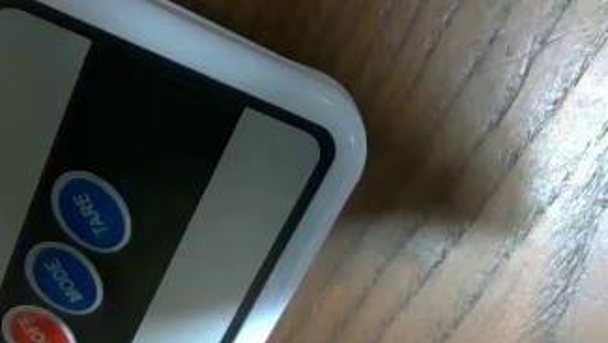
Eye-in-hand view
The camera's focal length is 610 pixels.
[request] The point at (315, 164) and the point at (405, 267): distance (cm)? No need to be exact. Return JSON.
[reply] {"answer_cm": 4}
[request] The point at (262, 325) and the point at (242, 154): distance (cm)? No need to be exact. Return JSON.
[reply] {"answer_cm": 4}
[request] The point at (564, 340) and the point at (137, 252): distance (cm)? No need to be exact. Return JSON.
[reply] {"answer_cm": 10}
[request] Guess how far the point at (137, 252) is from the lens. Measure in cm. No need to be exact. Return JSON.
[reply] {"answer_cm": 11}
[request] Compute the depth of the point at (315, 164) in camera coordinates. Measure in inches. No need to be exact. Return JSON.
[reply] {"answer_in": 4}
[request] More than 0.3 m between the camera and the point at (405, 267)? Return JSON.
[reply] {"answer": false}
